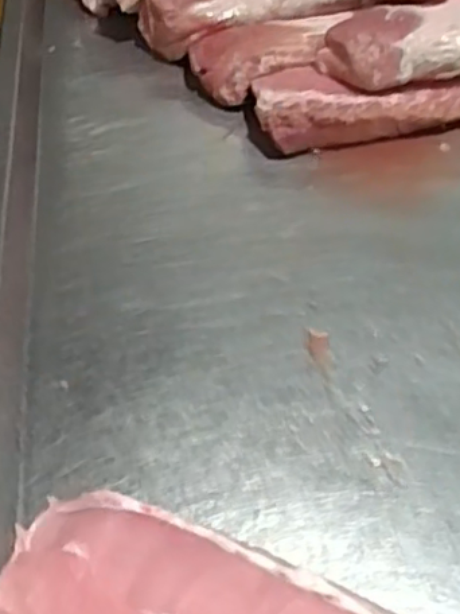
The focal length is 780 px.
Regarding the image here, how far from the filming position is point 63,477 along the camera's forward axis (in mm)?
603

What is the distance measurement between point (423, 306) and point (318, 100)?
0.873 feet

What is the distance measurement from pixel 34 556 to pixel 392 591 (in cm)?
24.5

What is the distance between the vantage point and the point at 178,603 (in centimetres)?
49.7

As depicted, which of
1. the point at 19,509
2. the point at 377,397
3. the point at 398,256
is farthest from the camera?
the point at 398,256

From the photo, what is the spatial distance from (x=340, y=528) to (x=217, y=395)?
0.476 feet

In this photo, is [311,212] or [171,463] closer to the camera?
[171,463]

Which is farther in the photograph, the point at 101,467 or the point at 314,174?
the point at 314,174

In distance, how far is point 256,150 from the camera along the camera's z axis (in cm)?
86.6

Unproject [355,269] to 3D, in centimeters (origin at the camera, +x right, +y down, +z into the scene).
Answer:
(12.2, -3.6, 75.2)

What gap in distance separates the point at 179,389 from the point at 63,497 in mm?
127

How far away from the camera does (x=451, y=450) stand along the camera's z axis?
0.628 metres

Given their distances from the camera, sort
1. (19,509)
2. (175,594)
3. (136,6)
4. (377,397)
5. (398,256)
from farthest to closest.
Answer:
1. (136,6)
2. (398,256)
3. (377,397)
4. (19,509)
5. (175,594)

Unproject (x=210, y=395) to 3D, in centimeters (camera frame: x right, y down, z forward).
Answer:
(-1.6, 7.2, 65.4)

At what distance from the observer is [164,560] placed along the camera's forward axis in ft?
1.702

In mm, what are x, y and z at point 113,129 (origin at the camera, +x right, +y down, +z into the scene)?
(-132, -201, 875)

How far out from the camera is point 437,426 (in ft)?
2.107

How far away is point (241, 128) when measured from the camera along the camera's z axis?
0.886 m

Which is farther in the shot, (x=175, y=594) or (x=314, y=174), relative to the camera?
(x=314, y=174)

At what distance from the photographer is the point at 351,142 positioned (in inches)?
33.77

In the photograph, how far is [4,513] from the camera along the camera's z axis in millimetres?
582

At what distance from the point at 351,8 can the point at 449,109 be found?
0.612ft

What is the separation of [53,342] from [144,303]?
0.089m
